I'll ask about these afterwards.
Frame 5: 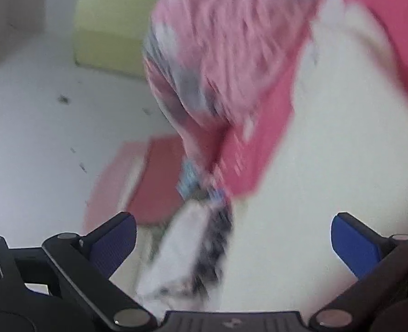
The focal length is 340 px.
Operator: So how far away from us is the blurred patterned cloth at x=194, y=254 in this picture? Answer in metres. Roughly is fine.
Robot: 0.8
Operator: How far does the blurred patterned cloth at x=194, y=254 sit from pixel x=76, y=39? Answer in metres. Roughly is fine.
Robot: 2.1
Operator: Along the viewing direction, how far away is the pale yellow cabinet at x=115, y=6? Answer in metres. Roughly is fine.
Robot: 2.2
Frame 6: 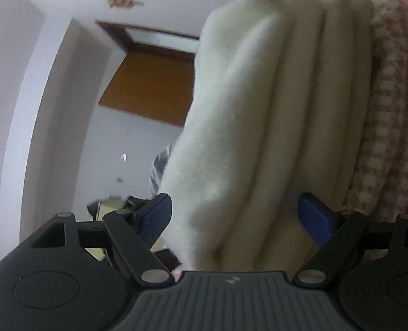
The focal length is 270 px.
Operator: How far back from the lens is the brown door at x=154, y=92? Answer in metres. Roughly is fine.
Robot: 2.7
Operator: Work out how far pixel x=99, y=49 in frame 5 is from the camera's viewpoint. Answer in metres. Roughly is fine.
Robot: 2.4
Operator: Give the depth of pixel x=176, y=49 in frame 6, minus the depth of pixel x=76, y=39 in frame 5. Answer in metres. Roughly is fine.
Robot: 0.5
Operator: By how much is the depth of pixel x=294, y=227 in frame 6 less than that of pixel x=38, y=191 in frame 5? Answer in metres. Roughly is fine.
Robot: 1.6
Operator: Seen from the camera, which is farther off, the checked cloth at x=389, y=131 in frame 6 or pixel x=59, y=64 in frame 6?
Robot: pixel x=59, y=64 in frame 6
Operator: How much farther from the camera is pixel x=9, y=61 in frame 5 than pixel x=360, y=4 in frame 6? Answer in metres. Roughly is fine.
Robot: 2.3
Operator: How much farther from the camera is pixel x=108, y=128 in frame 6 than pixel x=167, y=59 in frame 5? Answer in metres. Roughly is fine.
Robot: 1.9
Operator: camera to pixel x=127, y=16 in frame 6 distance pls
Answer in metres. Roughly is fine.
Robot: 1.8
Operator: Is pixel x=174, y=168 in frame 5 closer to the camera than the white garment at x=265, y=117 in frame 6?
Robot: No
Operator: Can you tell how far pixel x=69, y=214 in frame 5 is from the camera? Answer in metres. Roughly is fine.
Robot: 1.7
